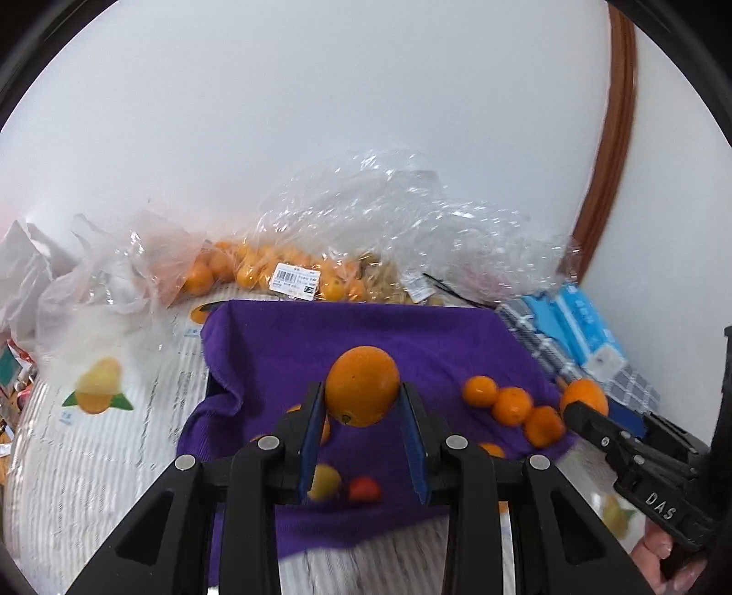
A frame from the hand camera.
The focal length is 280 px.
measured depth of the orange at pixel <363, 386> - 11 centimetres
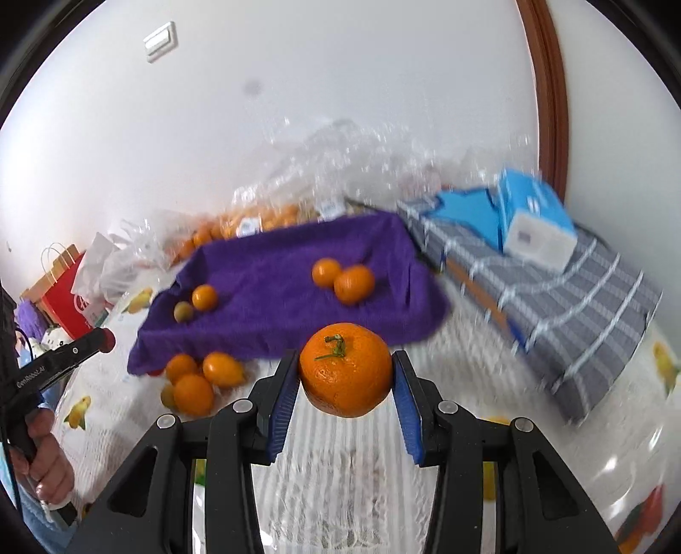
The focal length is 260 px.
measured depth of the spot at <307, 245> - 37 centimetres
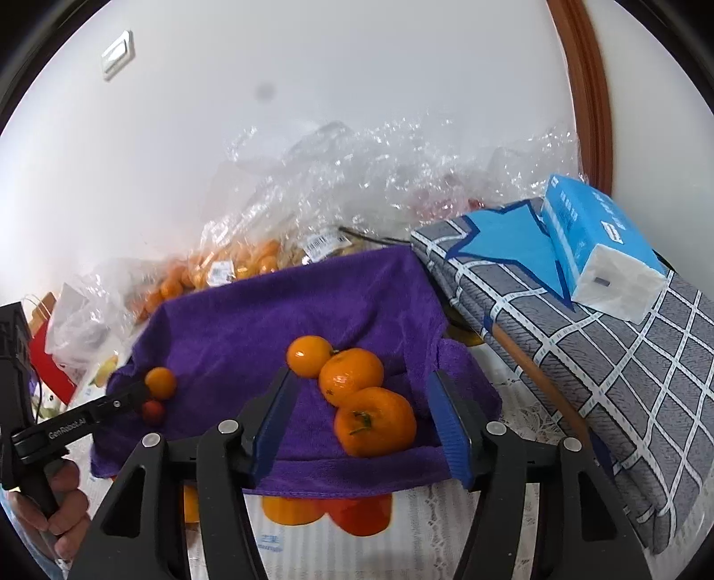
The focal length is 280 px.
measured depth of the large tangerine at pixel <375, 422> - 13 centimetres
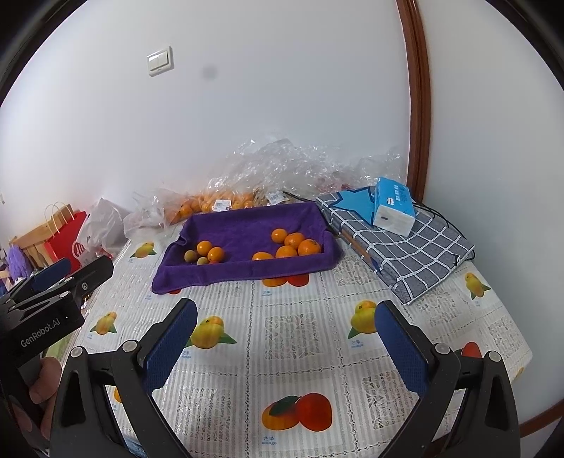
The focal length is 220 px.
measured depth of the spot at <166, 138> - 56 centimetres
